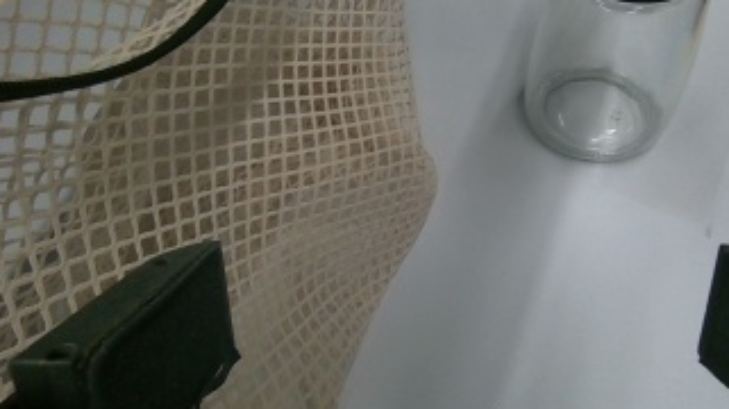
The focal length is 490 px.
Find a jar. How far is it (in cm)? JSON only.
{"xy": [609, 67], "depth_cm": 18.7}
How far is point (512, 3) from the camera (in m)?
0.288
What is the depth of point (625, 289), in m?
0.196
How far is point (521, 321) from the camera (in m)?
0.195
